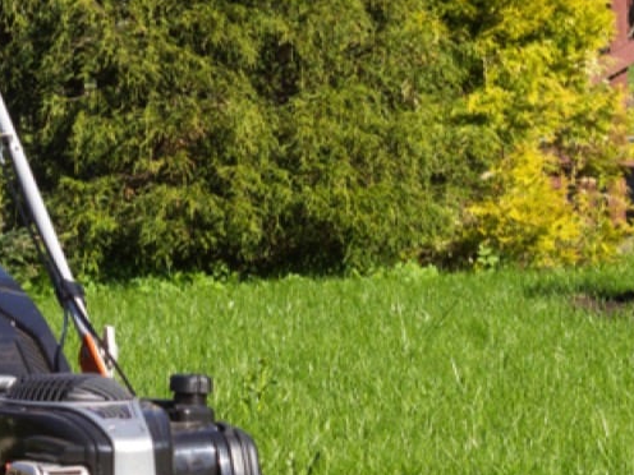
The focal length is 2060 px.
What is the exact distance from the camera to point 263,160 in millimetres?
9274

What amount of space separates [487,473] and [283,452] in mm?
522

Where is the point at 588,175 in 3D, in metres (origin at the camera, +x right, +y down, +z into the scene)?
(1.39, -0.32, 10.75)

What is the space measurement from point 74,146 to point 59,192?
0.22 meters

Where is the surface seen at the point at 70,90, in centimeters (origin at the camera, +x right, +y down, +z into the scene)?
(-114, -68, 944)

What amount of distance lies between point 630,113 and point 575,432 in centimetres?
583

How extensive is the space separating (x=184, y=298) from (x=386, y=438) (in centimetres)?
314

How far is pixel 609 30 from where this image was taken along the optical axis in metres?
10.4

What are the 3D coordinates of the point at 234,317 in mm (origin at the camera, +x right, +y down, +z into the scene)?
(-310, 299, 7720)

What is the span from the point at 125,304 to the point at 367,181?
182 centimetres

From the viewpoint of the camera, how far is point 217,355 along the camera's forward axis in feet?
21.9

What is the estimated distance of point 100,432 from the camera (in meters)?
3.29

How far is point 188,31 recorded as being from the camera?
931 cm

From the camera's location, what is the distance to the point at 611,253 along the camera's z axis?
10.5m

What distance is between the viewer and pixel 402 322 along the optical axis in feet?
24.7

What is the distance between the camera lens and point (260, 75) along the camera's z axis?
31.3 feet

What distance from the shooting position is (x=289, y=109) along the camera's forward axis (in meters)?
9.42
